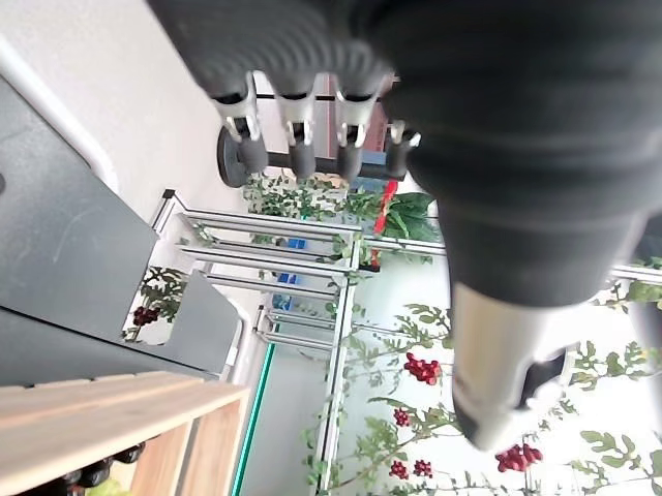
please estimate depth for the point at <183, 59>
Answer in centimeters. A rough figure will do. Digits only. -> 8
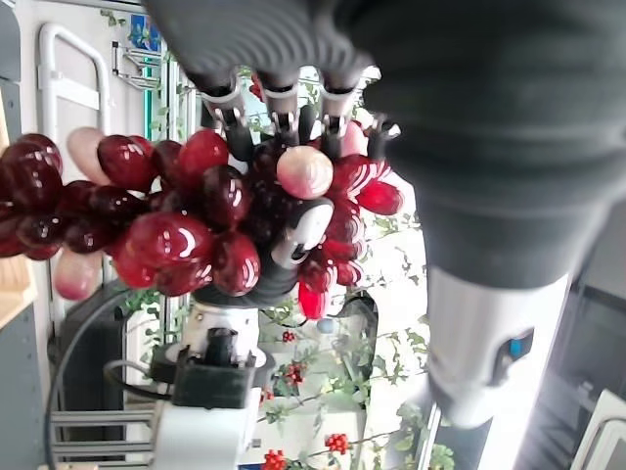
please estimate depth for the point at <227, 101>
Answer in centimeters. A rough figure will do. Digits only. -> 13
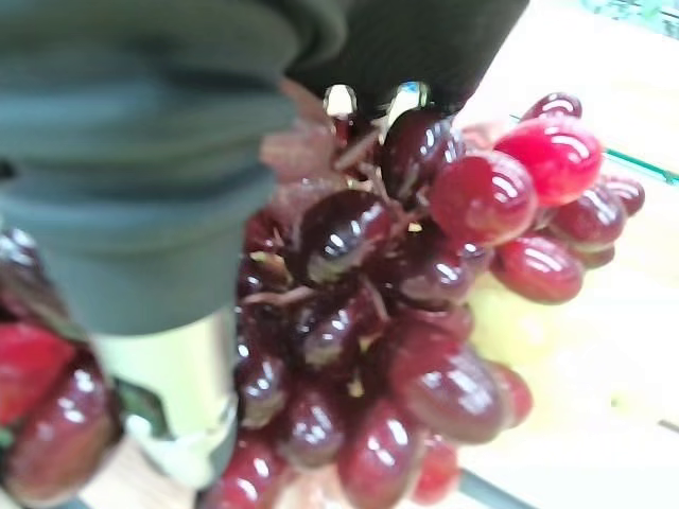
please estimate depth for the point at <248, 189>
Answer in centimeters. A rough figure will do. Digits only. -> 5
